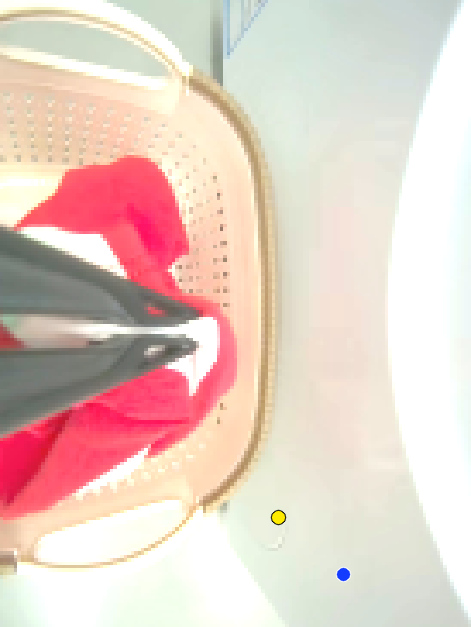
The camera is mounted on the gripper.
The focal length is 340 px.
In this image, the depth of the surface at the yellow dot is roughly 276 mm.
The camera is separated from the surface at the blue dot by 204 mm.
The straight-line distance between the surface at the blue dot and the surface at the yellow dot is 80 mm.
